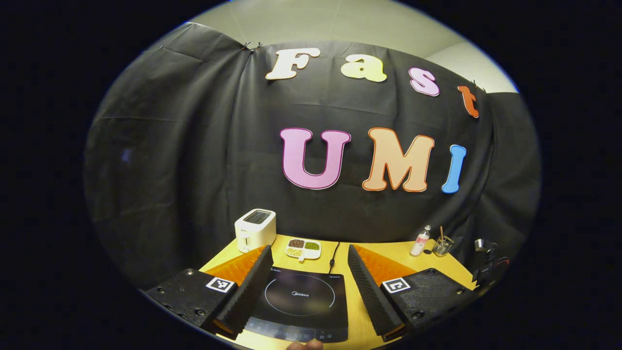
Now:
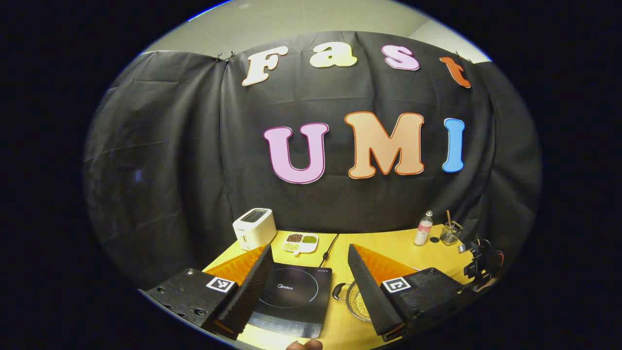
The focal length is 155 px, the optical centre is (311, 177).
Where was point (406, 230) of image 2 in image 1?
[401, 242]
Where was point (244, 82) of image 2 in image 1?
[268, 76]
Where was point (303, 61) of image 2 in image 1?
[334, 68]
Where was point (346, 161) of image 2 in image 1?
[360, 172]
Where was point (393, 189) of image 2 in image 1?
[396, 203]
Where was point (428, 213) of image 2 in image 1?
[427, 227]
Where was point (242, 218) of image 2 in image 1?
[244, 219]
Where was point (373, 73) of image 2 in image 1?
[398, 93]
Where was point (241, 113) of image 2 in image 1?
[259, 106]
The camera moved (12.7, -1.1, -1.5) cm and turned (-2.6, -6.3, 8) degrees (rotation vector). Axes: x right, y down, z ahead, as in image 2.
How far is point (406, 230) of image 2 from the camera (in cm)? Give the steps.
In image 1: (401, 242)
Lens distortion: too large to triangulate
Depth by eye ~ 66.3 cm
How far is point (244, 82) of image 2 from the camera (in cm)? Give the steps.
In image 1: (268, 76)
Lens distortion: too large to triangulate
Depth by eye ~ 64.8 cm
